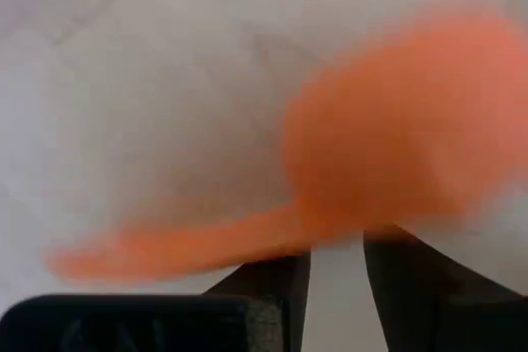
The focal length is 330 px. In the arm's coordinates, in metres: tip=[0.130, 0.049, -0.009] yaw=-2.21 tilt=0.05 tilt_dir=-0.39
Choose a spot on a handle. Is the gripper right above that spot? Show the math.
Handle: at (180, 244)
Going straight down, the gripper lands at: (333, 223)
Offset right in the picture ≈ -0.053 m
Offset up in the picture ≈ -0.009 m
Picture right, in the arm's axes = (cos(yaw), sin(yaw)) = (cos(-2.21), sin(-2.21)) = (-0.597, -0.803)
Picture up, in the arm's axes = (-sin(yaw), cos(yaw)) = (0.803, -0.597)
Move = offset right * picture right + offset up * picture up = -0.053 * (-0.597, -0.803) + (-0.009) * (0.803, -0.597) = (0.024, 0.048) m
Goal = tip + move = (0.130, 0.049) + (0.024, 0.048) = (0.154, 0.097) m
Length of the move = sqrt(0.024^2 + 0.048^2) = 0.054 m
Lined up (within 0.02 m)? 0.054 >= 0.02, so no
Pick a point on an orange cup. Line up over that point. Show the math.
Orange cup: at (424, 129)
Going straight down, the gripper lands at: (333, 223)
Offset right in the picture ≈ 0.028 m
Offset up in the picture ≈ 0.032 m
Picture right, in the arm's axes = (cos(yaw), sin(yaw)) = (cos(-2.21), sin(-2.21)) = (-0.597, -0.803)
Picture up, in the arm's axes = (-sin(yaw), cos(yaw)) = (0.803, -0.597)
Move = offset right * picture right + offset up * picture up = 0.028 * (-0.597, -0.803) + 0.032 * (0.803, -0.597) = (0.009, -0.042) m
Goal = tip + move = (0.130, 0.049) + (0.009, -0.042) = (0.139, 0.007) m
Length of the move = sqrt(0.009^2 + (-0.042)^2) = 0.043 m
Already lined up (within 0.02 m)? 0.043 >= 0.02, so no
